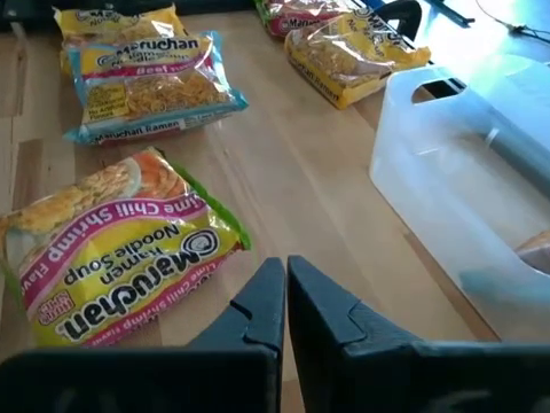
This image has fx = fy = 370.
At what distance from the camera does the lime chili shrimp packet @ x=116, y=244 appear (cm)? -> Roughly 21.5 centimetres.
The lime chili shrimp packet @ x=116, y=244 width (cm)? -> I'd estimate 12.5 centimetres.
how far away is the yellow Maruchan packet @ x=348, y=51 from the camera in this shot
(in cm) -> Maybe 36.9 centimetres.
What distance is there between the lime chili shrimp packet @ x=116, y=244 and the yellow Maruchan packet @ x=348, y=51 (cm)? -> They're about 29.3 centimetres apart.
